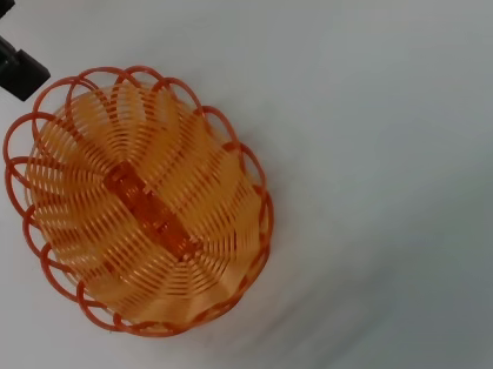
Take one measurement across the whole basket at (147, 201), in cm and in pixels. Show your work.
Actual size ≈ 14.7 cm
Opposite edges: (69, 78), (211, 319)
Apparent size = √((211 − 69)² + (319 − 78)²) = 280 px
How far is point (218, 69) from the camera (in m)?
0.376
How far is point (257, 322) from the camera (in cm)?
35.2
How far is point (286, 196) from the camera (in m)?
0.358
